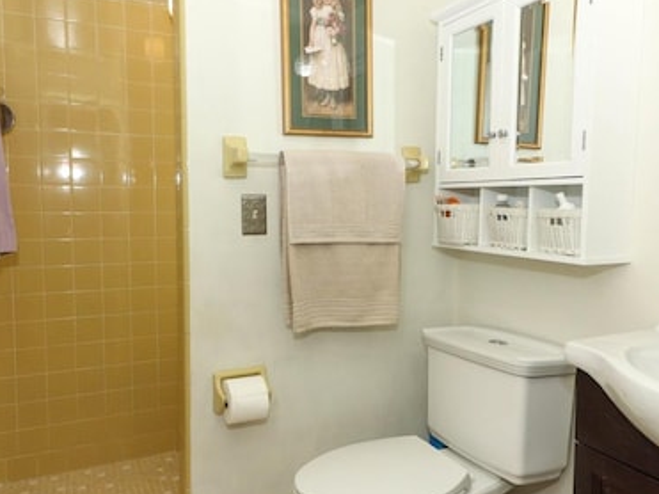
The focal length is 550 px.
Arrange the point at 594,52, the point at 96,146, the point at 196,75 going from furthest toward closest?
the point at 96,146 → the point at 196,75 → the point at 594,52

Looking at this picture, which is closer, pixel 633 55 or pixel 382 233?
pixel 633 55

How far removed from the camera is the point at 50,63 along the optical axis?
2.19 metres

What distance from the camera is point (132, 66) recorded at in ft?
7.64

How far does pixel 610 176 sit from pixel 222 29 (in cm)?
115

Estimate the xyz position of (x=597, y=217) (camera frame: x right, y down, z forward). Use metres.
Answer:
(0.66, -0.07, 1.33)

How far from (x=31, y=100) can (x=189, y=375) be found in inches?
52.8

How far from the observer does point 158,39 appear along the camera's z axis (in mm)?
2370

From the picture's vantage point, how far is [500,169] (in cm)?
156

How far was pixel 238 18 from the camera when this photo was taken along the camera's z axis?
5.32 feet

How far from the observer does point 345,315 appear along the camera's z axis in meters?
1.73

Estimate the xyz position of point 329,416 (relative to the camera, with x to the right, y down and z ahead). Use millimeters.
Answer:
(0, 570, 1863)

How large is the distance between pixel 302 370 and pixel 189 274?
50 cm

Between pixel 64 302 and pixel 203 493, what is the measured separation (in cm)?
107

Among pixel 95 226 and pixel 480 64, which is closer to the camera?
pixel 480 64

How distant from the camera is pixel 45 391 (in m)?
2.31

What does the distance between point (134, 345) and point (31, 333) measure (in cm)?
41

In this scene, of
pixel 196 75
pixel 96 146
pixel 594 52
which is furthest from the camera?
pixel 96 146

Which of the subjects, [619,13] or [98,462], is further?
[98,462]

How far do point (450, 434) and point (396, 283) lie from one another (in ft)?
1.60

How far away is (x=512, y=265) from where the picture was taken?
1.76 m

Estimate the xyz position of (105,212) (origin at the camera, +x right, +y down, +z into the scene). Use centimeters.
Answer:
(-96, -15, 234)

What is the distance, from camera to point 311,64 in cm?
171
